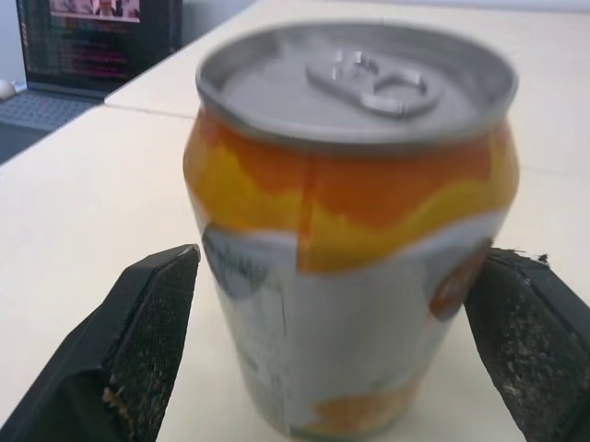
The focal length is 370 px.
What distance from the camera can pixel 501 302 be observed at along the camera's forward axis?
77mm

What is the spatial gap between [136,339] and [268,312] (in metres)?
0.024

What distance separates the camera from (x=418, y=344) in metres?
0.078

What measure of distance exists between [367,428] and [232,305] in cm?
5.5

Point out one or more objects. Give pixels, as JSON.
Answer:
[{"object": "can", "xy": [355, 230]}]

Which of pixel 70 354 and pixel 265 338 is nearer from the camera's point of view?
pixel 70 354

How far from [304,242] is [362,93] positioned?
32mm

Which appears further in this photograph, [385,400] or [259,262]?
[385,400]

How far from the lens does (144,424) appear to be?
0.066m

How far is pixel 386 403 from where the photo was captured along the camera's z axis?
93 mm

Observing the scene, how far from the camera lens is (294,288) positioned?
64 millimetres

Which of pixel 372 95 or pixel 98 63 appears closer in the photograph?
pixel 372 95

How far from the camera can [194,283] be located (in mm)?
94

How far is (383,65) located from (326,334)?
5.4cm

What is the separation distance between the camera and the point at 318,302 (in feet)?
0.214

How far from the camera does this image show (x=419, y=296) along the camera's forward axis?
2.60 inches

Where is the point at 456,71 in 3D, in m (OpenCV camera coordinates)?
(0.032, -0.030, 0.072)

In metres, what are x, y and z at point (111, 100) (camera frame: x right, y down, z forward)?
(-0.152, -0.101, 0.298)
